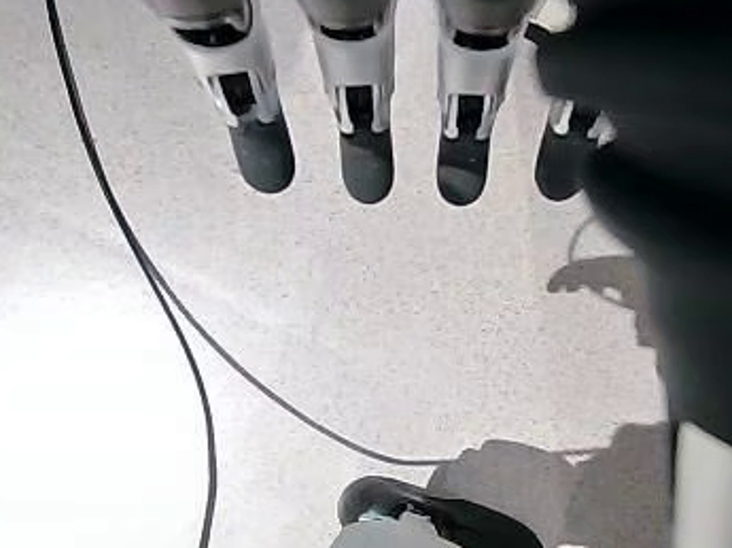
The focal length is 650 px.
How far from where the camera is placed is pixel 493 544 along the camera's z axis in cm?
56.9

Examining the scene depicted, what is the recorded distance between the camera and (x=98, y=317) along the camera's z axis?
0.62 meters

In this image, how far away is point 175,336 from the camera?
61.5cm

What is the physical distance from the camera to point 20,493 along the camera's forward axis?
22.60 inches

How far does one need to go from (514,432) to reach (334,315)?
8.25 inches

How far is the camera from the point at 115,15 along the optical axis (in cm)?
68.6

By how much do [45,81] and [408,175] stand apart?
350 mm

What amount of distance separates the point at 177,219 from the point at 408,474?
1.071 feet

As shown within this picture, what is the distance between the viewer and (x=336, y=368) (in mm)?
617

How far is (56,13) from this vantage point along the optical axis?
0.68m

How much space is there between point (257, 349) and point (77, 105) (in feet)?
0.93

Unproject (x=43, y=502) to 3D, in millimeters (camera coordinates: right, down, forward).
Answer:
(-284, 202, 573)

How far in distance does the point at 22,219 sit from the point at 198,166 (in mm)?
165

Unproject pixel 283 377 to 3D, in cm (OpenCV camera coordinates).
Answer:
(-7.8, 9.7, 61.2)

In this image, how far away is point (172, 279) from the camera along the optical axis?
2.062 ft

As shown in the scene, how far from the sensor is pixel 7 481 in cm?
57.7

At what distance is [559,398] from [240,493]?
1.044ft

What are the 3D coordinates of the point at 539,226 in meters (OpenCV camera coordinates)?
(0.177, -0.048, 0.663)
